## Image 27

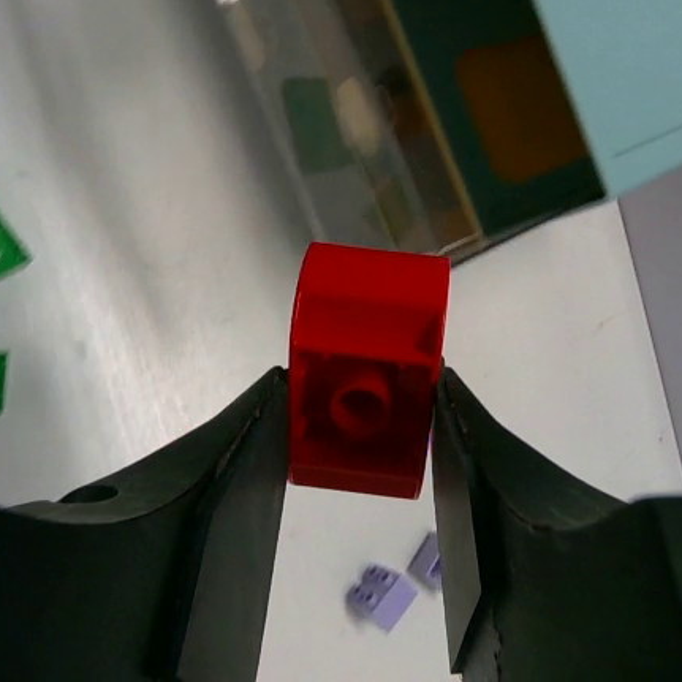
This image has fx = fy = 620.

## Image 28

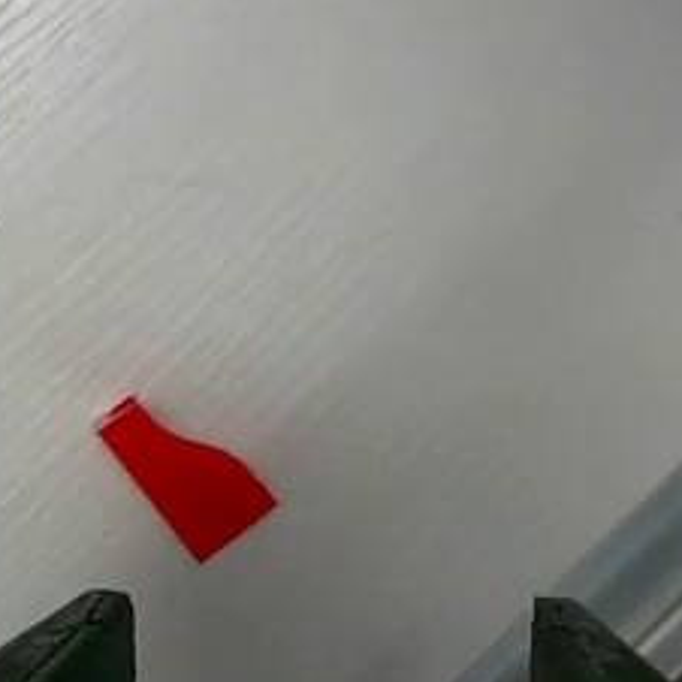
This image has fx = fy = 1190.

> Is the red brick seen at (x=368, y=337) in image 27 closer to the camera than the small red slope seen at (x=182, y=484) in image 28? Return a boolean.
true
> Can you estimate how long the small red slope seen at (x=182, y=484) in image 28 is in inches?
about 1.3 inches
